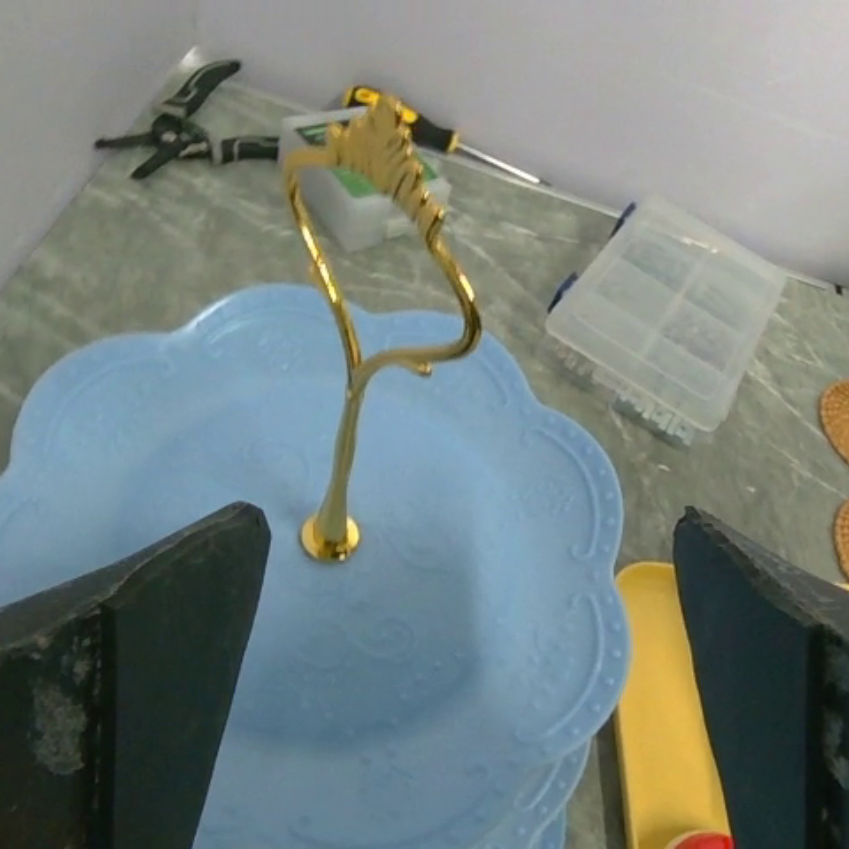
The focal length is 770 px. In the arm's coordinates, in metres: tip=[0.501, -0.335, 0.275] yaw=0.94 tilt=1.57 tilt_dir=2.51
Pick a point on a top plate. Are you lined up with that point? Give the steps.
Top plate: pixel (439, 650)
Going straight down, the gripper lands at: (421, 622)
Gap right in the picture ~ 0.005 m
Gap up in the picture ~ -0.006 m
Picture right, in the arm's axes = (cos(yaw), sin(yaw)) = (cos(0.94), sin(0.94)) = (0.590, 0.808)
Picture up, in the arm's axes = (-sin(yaw), cos(yaw)) = (-0.808, 0.590)
Move = gap right * picture right + gap up * picture up = 0.005 * (0.590, 0.808) + (-0.006) * (-0.808, 0.590) = (0.008, 0.001) m
New position = tip + move = (0.501, -0.335) + (0.008, 0.001) = (0.509, -0.334) m
Length of the move = sqrt(0.008**2 + 0.001**2) = 0.008 m
Lined up (within 0.02 m)? 0.008 < 0.02, so yes
